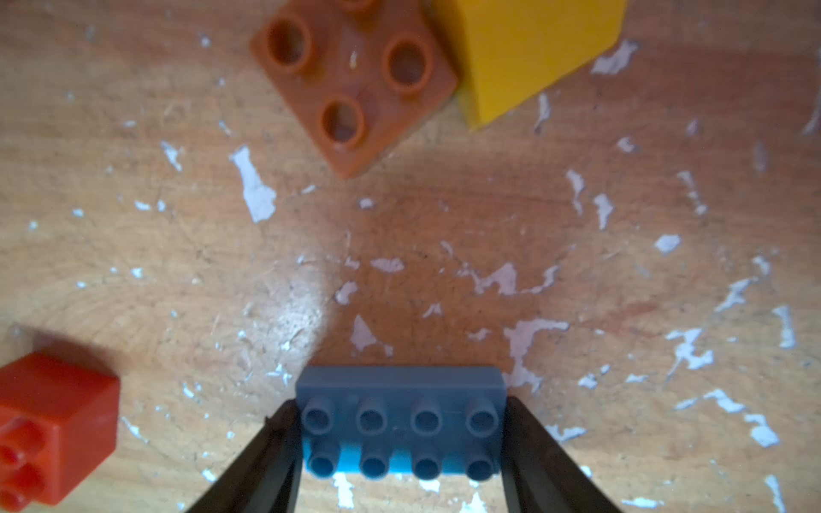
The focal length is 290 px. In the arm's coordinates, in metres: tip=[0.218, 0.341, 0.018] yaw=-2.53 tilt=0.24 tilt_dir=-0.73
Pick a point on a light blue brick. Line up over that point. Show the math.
Light blue brick: at (400, 384)
Spot straight below the gripper: (403, 413)
Gap right in the picture ≈ 0.000 m
Gap up in the picture ≈ 0.016 m
Picture right, in the arm's axes = (cos(yaw), sin(yaw)) = (cos(-2.53), sin(-2.53)) = (-0.819, -0.574)
Picture up, in the arm's axes = (-sin(yaw), cos(yaw)) = (0.574, -0.819)
Move = gap right × picture right + gap up × picture up = 0.000 × (-0.819, -0.574) + 0.016 × (0.574, -0.819) = (0.009, -0.013) m
New position = tip + move = (0.218, 0.341) + (0.009, -0.013) = (0.227, 0.328) m
Length of the move = √(0.009² + (-0.013)²) = 0.016 m
Already lined up (within 0.02 m)? 0.016 < 0.02, so yes
